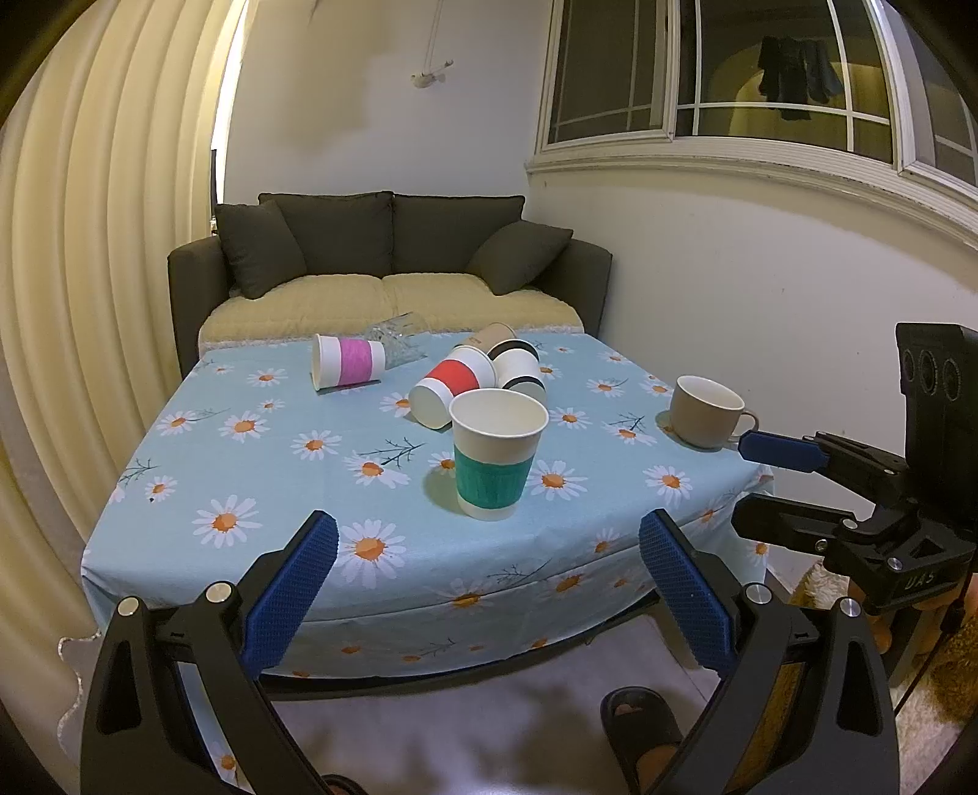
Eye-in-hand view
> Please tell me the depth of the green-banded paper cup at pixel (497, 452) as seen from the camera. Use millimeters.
around 262 mm
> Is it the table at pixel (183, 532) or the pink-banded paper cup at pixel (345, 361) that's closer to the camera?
the table
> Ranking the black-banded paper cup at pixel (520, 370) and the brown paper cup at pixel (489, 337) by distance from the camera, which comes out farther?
the brown paper cup
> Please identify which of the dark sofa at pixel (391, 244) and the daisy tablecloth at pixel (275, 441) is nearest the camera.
the daisy tablecloth
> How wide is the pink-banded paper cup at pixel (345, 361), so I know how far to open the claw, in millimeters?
around 65 mm
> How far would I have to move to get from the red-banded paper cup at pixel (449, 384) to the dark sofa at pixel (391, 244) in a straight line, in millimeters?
around 1169 mm
